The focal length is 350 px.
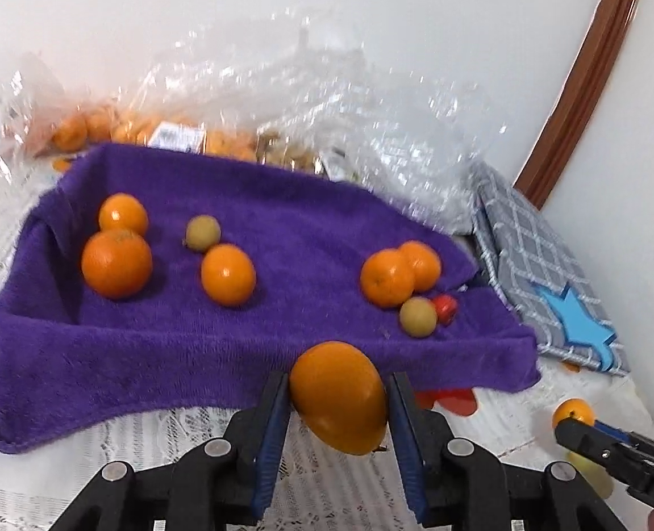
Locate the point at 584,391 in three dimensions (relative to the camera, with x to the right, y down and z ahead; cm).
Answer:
(26.2, 12.3, 26.8)

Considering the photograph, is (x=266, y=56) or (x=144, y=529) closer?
(x=144, y=529)

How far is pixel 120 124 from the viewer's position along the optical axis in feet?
1.03

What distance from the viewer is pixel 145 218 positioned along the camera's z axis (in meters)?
0.20

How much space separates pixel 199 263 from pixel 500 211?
0.38 metres

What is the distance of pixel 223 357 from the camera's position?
0.14 meters

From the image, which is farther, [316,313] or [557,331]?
[557,331]

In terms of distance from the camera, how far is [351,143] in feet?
1.22

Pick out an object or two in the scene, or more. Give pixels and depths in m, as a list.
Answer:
- small red fruit (446, 306): 0.253 m
- purple towel (253, 353): 0.139 m

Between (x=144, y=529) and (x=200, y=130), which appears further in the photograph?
(x=200, y=130)

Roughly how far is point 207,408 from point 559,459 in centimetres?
24.3

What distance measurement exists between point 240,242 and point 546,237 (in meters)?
0.46

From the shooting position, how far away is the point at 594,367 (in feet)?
0.98

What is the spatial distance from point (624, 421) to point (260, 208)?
17.59 inches

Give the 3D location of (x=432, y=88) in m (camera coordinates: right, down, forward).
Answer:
(0.101, -0.176, 0.303)

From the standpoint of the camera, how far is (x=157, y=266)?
0.655 feet

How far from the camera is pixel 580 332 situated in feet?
1.06

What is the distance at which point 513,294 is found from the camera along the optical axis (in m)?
0.33
